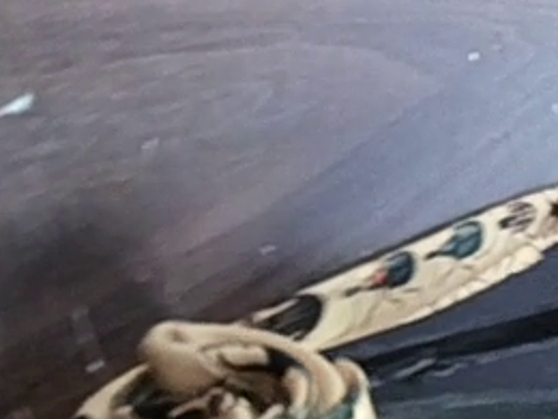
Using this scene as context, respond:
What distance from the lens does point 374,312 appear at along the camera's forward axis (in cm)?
16.5

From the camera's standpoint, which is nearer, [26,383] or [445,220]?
[26,383]

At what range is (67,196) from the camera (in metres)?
0.117

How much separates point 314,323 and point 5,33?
8.3 centimetres

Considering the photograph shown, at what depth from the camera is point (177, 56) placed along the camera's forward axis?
0.138m

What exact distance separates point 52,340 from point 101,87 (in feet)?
0.149

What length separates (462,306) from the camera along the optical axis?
130 millimetres

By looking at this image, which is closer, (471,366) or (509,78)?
(471,366)

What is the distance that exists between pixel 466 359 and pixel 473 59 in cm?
13.6

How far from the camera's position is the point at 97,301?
118 mm

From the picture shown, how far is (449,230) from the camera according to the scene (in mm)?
192

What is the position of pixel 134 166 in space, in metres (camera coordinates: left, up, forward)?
(0.026, 0.008, 0.128)

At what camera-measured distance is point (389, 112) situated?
187 millimetres

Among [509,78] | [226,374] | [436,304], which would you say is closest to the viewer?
[226,374]

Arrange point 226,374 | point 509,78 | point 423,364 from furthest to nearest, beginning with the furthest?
point 509,78
point 423,364
point 226,374

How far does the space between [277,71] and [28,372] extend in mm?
85

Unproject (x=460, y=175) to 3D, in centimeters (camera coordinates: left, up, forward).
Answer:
(-5.4, 1.0, 21.0)

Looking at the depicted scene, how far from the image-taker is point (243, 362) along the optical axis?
0.311 ft

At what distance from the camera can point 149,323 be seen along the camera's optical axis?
0.125m

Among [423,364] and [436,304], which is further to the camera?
[436,304]

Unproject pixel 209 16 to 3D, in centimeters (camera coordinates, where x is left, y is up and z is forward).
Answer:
(1.4, 4.0, 14.6)

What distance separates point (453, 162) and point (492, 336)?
3.66 inches

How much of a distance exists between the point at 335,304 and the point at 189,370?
0.063m
